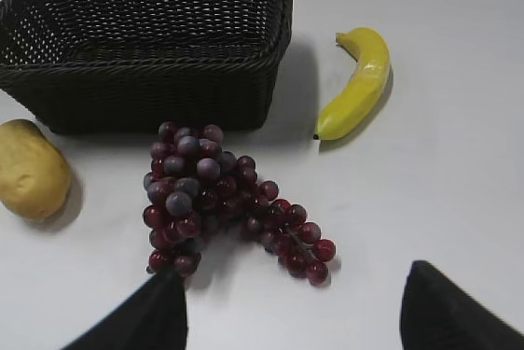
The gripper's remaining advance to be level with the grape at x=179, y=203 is 20.6 cm.
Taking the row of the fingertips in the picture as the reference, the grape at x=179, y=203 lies above it.
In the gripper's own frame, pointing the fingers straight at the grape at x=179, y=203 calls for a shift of 8.1 cm left and 6.2 cm down.
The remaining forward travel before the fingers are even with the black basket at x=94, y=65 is 30.9 cm.
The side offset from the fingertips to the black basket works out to 16.4 cm left.
